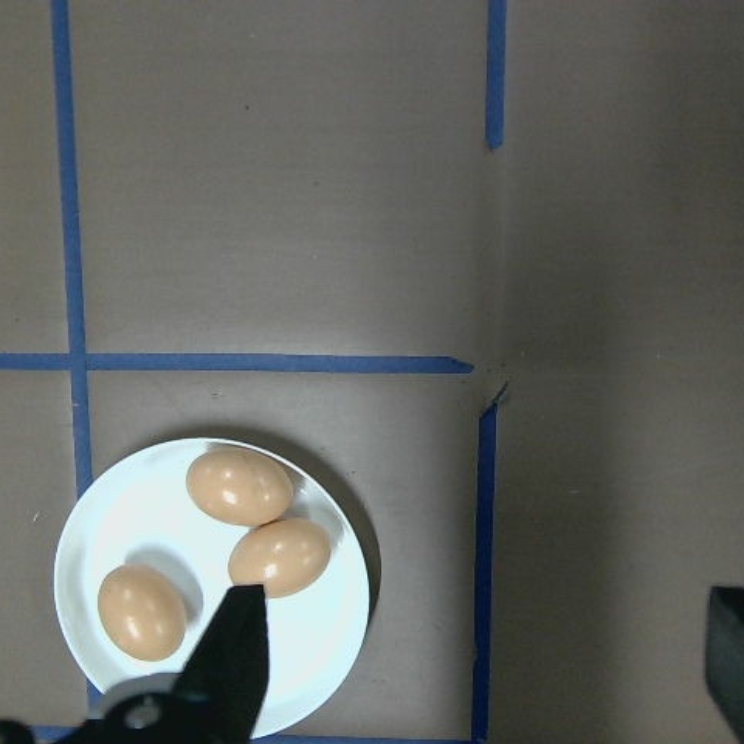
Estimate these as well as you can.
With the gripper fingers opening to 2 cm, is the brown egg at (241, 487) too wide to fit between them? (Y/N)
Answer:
Y
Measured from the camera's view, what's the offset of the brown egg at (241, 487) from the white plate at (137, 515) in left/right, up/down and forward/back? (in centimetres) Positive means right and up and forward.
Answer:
+7.0, +2.2, -3.5
